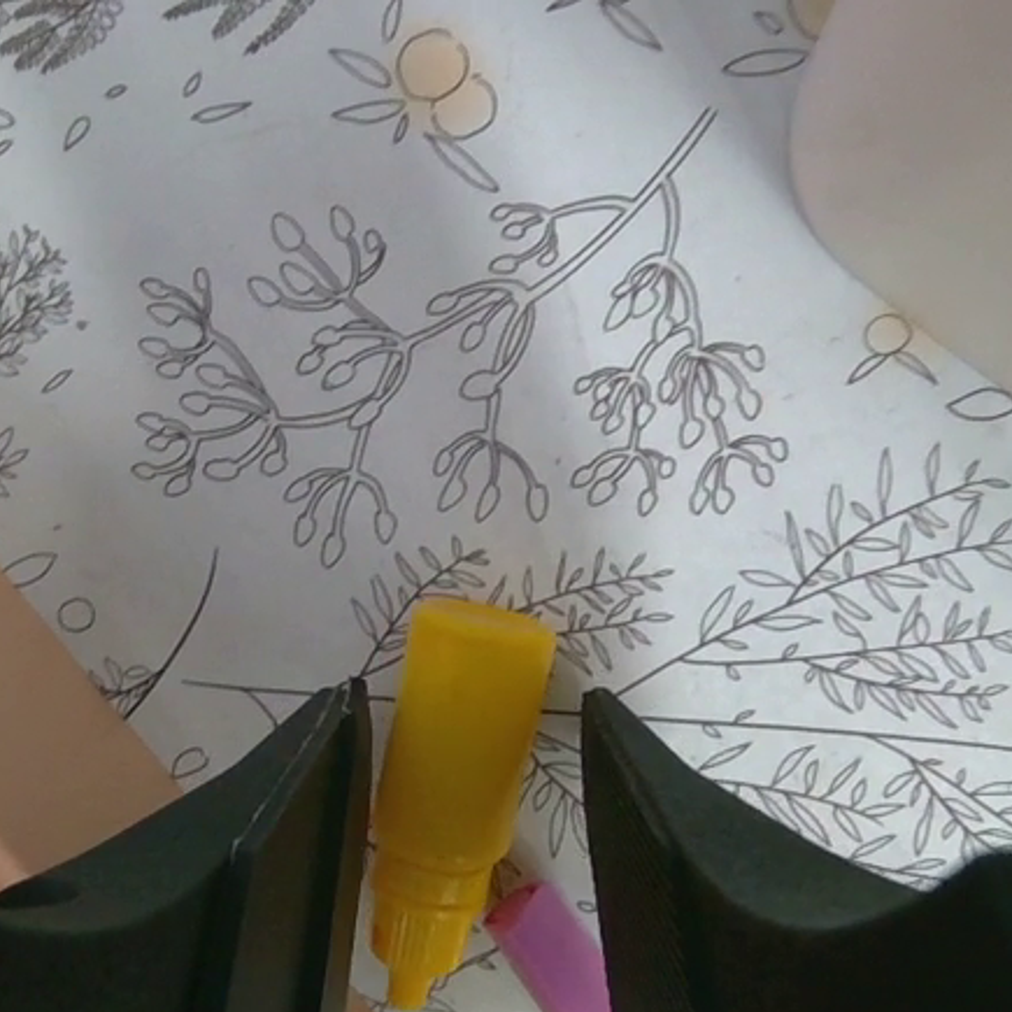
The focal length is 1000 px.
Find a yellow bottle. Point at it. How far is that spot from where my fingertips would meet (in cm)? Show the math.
Where the fingertips would meet: pixel (471, 695), depth ≈ 14.9 cm
Yellow bottle: pixel (478, 645), depth ≈ 14.1 cm
Ahead = object depth − fingertip depth = 14.1 − 14.9 = -0.8 cm
Right of the fingertips ≈ 0.1 cm
Down from the fingertips ≈ -0.8 cm
Straight-line distance = √(ahead² + right² + down²) = √((-0.8)² + 0.1² + (-0.8)²) = 1.1 cm
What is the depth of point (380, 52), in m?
0.15
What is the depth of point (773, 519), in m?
0.15
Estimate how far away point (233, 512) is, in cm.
15.8
